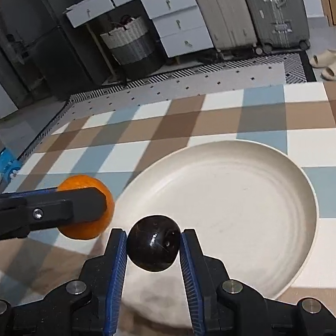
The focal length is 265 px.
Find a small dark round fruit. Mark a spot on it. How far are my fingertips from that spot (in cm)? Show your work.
Where the fingertips would meet: pixel (154, 246), depth ≈ 12.9 cm
Small dark round fruit: pixel (153, 248), depth ≈ 10.6 cm
Ahead = object depth - fingertip depth = 10.6 - 12.9 = -2.3 cm
Right of the fingertips ≈ 0.0 cm
Down from the fingertips ≈ -0.5 cm
Total distance = sqrt(ahead^2 + right^2 + down^2) = sqrt((-2.3)^2 + 0.0^2 + (-0.5)^2) = 2.4 cm
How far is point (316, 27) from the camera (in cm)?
149.2
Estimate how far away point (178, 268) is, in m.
0.217
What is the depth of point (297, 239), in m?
0.182
